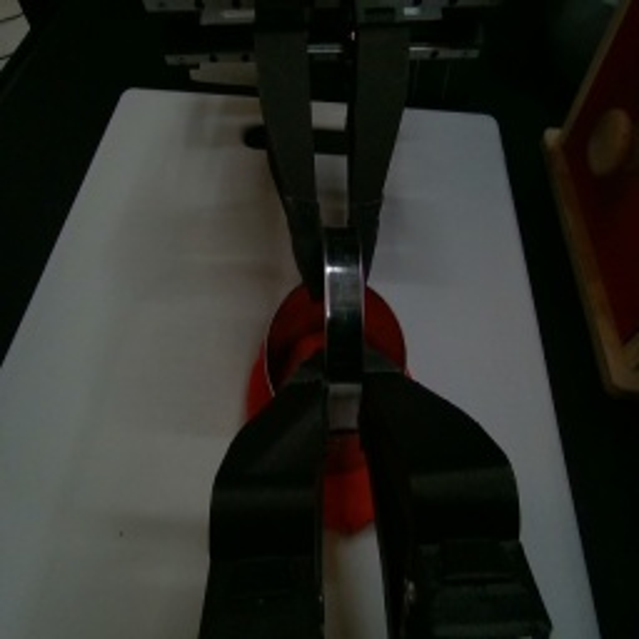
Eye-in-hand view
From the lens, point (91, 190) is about 263 mm away.
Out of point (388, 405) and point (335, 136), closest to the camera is point (388, 405).
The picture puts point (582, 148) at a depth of 249 mm.
